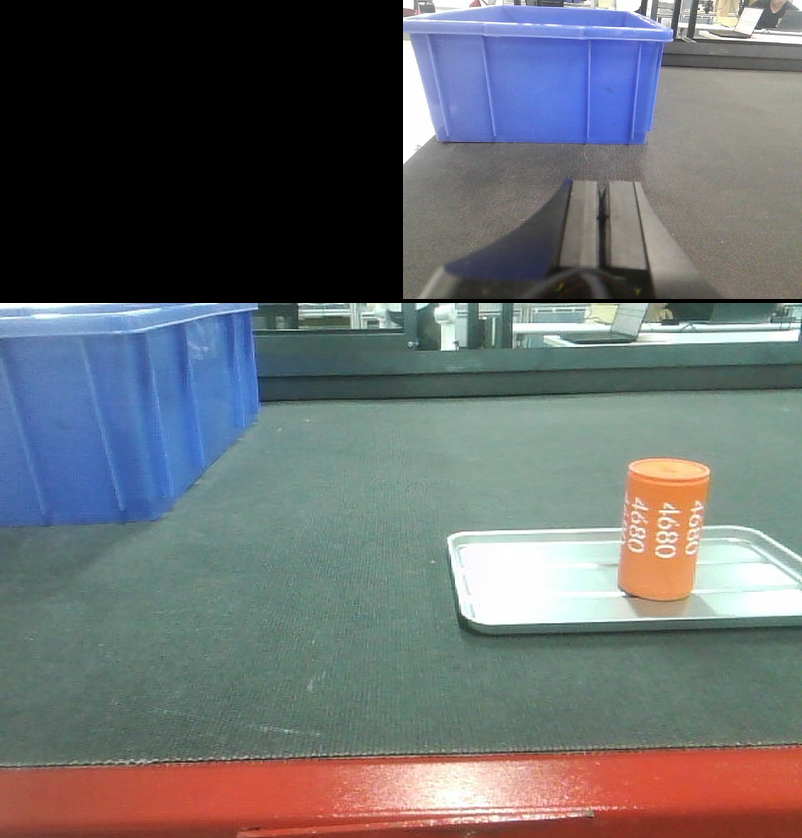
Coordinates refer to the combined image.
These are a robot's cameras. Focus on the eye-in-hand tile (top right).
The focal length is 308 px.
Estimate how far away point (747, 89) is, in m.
0.816
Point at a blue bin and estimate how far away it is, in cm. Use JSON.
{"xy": [541, 81], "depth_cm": 42.0}
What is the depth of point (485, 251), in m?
0.072
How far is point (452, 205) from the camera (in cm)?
32.6
